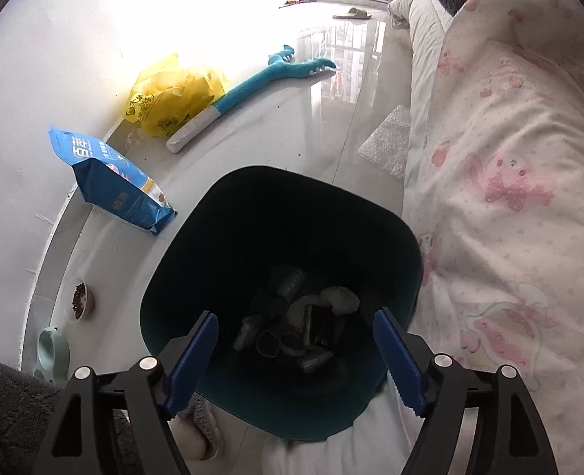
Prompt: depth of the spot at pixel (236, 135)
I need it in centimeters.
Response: 65.5 cm

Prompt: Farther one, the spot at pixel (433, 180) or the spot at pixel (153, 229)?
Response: the spot at pixel (153, 229)

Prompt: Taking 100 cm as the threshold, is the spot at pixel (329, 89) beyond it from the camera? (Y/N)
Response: N

